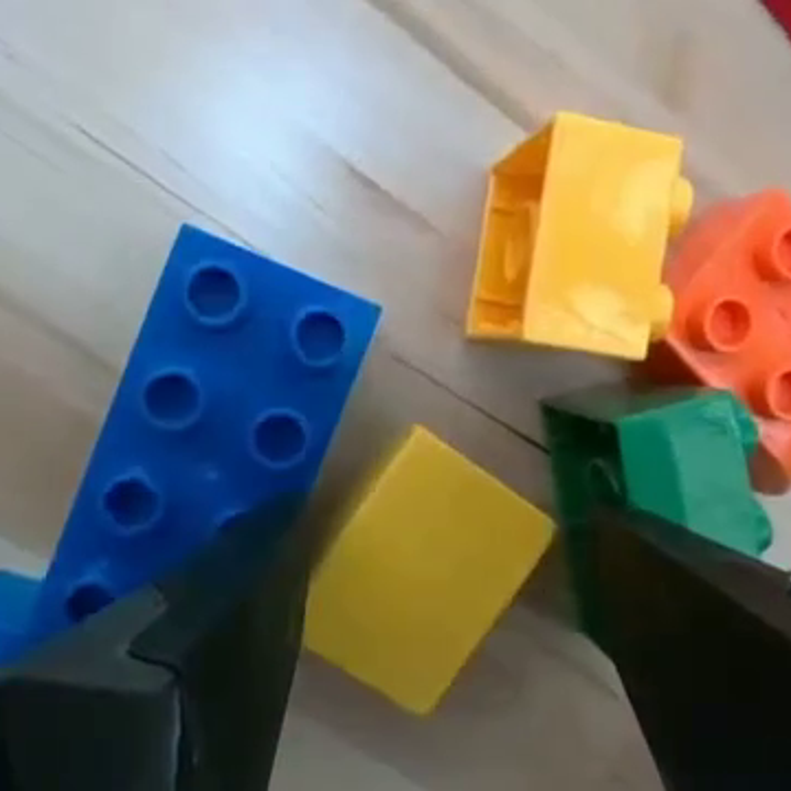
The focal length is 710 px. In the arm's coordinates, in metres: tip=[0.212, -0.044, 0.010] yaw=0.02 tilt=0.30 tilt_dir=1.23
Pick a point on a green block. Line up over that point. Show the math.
Green block: pixel (673, 462)
Spot straight below the gripper: (454, 516)
Offset right in the image ~ 0.031 m
Offset up in the image ~ 0.009 m
Image right, in the arm's axes = (cos(yaw), sin(yaw)) = (cos(0.02), sin(0.02)) = (1.000, 0.020)
Image up, in the arm's axes = (-sin(yaw), cos(yaw)) = (-0.020, 1.000)
Move = offset right * image right + offset up * image up = 0.031 * (1.000, 0.020) + 0.009 * (-0.020, 1.000) = (0.031, 0.010) m
New position = tip + move = (0.212, -0.044) + (0.031, 0.010) = (0.243, -0.034) m
Distance to move = sqrt(0.031**2 + 0.010**2) = 0.033 m
Lined up before moving (within 0.02 m)? 0.033 >= 0.02, so no
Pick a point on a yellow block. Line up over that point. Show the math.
Yellow block: pixel (420, 561)
Spot straight below the gripper: (454, 516)
Offset right in the image ~ -0.005 m
Offset up in the image ~ -0.007 m
Image right, in the arm's axes = (cos(yaw), sin(yaw)) = (cos(0.02), sin(0.02)) = (1.000, 0.020)
Image up, in the arm's axes = (-sin(yaw), cos(yaw)) = (-0.020, 1.000)
Move = offset right * image right + offset up * image up = -0.005 * (1.000, 0.020) + (-0.007) * (-0.020, 1.000) = (-0.005, -0.007) m
New position = tip + move = (0.212, -0.044) + (-0.005, -0.007) = (0.207, -0.051) m
Distance to move = sqrt((-0.005)**2 + (-0.007)**2) = 0.009 m
Lined up before moving (within 0.02 m)? 0.009 < 0.02, so yes
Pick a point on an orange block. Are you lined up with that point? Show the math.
Orange block: pixel (772, 330)
Spot straight below the gripper: (454, 516)
Offset right in the image ~ 0.054 m
Offset up in the image ~ 0.029 m
Image right, in the arm's axes = (cos(yaw), sin(yaw)) = (cos(0.02), sin(0.02)) = (1.000, 0.020)
Image up, in the arm's axes = (-sin(yaw), cos(yaw)) = (-0.020, 1.000)
Move = offset right * image right + offset up * image up = 0.054 * (1.000, 0.020) + 0.029 * (-0.020, 1.000) = (0.053, 0.030) m
New position = tip + move = (0.212, -0.044) + (0.053, 0.030) = (0.265, -0.014) m
Distance to move = sqrt(0.053**2 + 0.030**2) = 0.061 m
Lined up (within 0.02 m)? 0.061 >= 0.02, so no
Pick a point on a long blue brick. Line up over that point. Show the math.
Long blue brick: pixel (190, 429)
Spot straight below the gripper: (454, 516)
Offset right in the image ~ -0.040 m
Offset up in the image ~ 0.015 m
Image right, in the arm's axes = (cos(yaw), sin(yaw)) = (cos(0.02), sin(0.02)) = (1.000, 0.020)
Image up, in the arm's axes = (-sin(yaw), cos(yaw)) = (-0.020, 1.000)
Move = offset right * image right + offset up * image up = -0.040 * (1.000, 0.020) + 0.015 * (-0.020, 1.000) = (-0.040, 0.014) m
New position = tip + move = (0.212, -0.044) + (-0.040, 0.014) = (0.172, -0.030) m
Distance to move = sqrt((-0.040)**2 + 0.014**2) = 0.042 m
Lined up before moving (within 0.02 m)? 0.042 >= 0.02, so no
